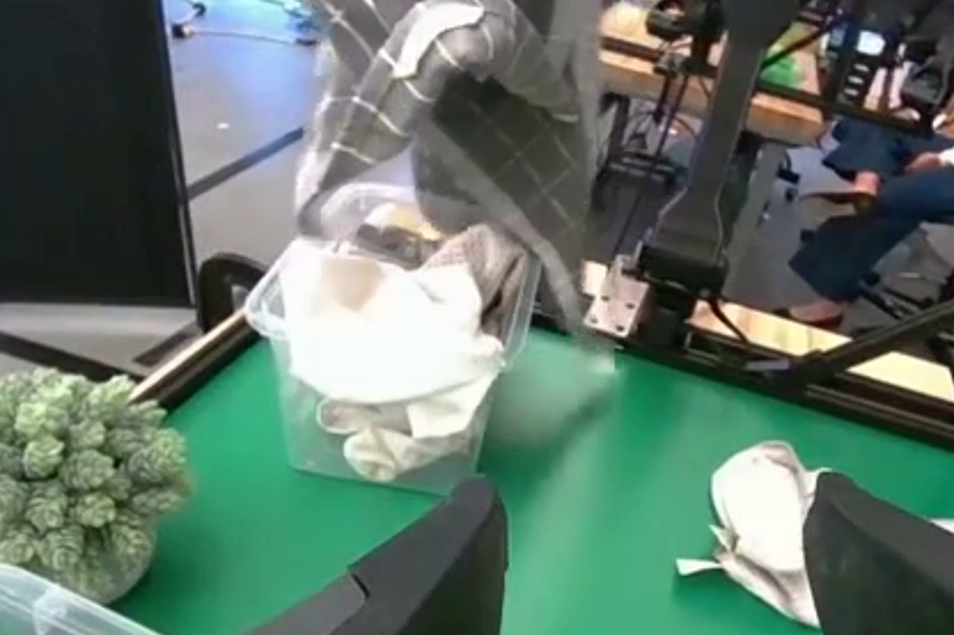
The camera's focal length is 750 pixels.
Q: What's the hand-relative offset to the dark grey plaid towel at 464,42? Report lengths in cm.
A: 8.7 cm to the left, 9.9 cm up, 41.0 cm forward.
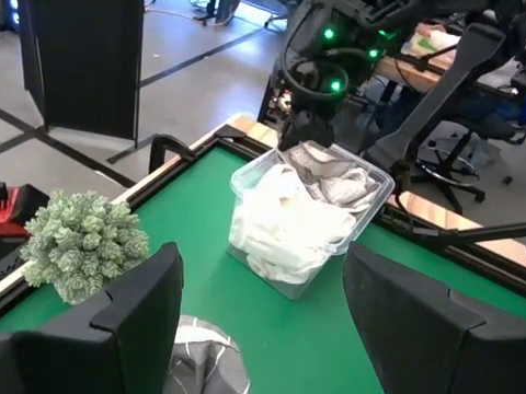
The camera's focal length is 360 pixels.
Q: What's the hand-relative offset to the dark grey plaid towel at 207,368? Report lengths in cm.
A: 2.7 cm to the left, 15.1 cm down, 10.7 cm forward.
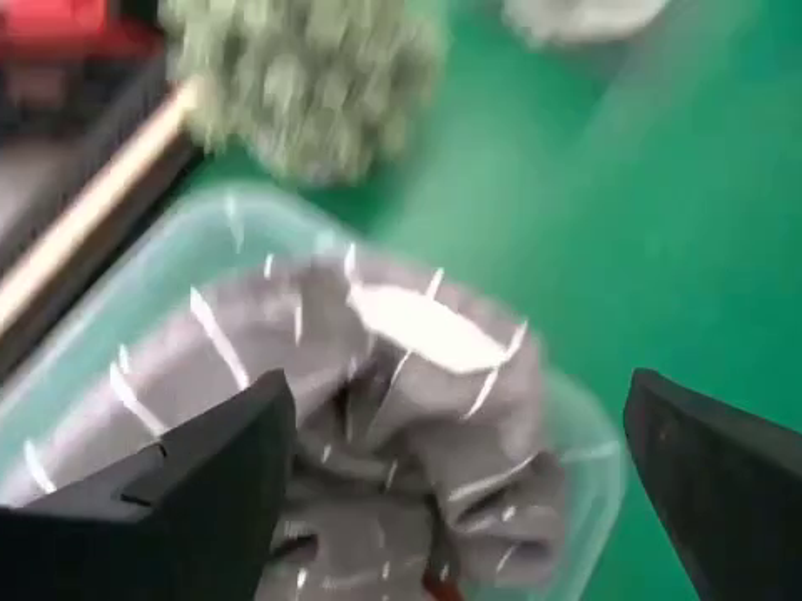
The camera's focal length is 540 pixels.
Q: What's the hand-relative offset to the cloth at 431,443? Report lengths in cm.
A: 0.3 cm to the left, 4.8 cm down, 5.6 cm forward.
